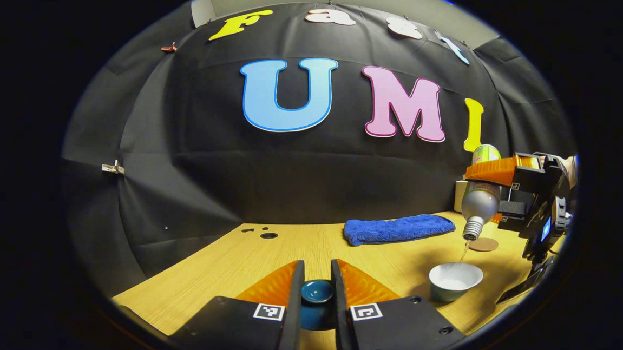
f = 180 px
- Give me the direct distance from the pale wood-grain tabletop located at x=253, y=255 to the spot at pixel x=314, y=117. I need it in cm. No need to be exact. Answer in JSON.
- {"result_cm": 47}
- I need to know which is nearer the camera, the pale wood-grain tabletop located at x=253, y=255 or the rolled blue terry towel located at x=398, y=228. Answer in JSON.
- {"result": "pale wood-grain tabletop"}
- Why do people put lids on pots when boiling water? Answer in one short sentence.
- A lid traps heat, so the water boils faster.
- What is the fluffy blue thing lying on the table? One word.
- Towel
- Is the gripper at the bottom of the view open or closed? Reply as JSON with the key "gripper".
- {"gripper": "open"}
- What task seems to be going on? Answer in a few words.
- Pouring from a bottle
